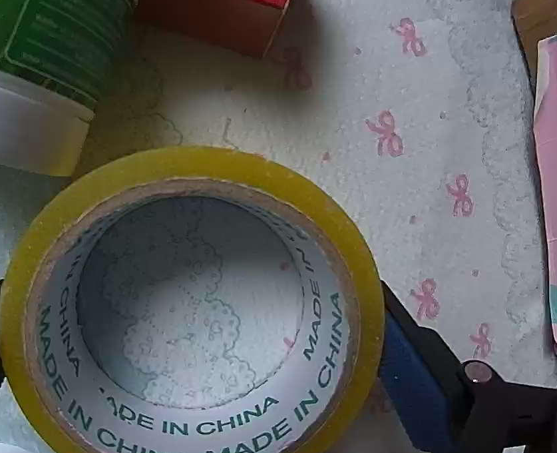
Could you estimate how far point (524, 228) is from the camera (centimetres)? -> 15.1 centimeters
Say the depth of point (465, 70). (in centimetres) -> 14.3 centimeters
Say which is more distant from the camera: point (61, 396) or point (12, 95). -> point (61, 396)
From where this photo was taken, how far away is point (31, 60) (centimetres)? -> 7.0 centimeters
